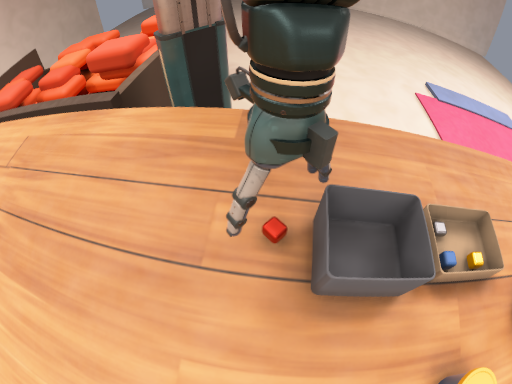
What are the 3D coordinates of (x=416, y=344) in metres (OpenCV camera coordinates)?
(0.224, 0.213, 0.241)

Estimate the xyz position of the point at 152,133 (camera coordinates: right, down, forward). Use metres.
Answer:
(-0.223, -0.126, 0.484)

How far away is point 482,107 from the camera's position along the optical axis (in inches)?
81.00

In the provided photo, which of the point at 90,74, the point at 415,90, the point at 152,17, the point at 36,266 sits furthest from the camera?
the point at 415,90

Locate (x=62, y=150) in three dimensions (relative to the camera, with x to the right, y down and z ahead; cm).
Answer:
(-48.4, -10.4, 46.9)

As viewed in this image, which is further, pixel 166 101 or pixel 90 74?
pixel 90 74

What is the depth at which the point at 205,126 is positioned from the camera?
1.612ft

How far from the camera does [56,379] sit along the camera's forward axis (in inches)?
7.71

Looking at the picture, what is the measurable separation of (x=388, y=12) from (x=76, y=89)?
686.0 cm

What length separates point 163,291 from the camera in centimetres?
29.7

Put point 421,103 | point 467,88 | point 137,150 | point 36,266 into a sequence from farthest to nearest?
1. point 467,88
2. point 421,103
3. point 137,150
4. point 36,266

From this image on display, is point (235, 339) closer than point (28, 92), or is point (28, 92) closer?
point (235, 339)

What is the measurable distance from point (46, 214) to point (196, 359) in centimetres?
40.2

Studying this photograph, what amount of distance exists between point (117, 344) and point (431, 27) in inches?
313.44

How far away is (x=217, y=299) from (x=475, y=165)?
65.7 cm

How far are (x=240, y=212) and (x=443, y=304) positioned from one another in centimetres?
34.3

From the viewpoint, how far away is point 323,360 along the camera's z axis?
0.244 m

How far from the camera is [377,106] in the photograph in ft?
6.180

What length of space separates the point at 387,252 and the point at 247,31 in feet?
1.113

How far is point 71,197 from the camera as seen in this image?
387 mm

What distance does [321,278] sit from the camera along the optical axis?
0.247 meters

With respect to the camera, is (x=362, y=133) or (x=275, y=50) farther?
(x=362, y=133)

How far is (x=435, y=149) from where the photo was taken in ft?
1.518
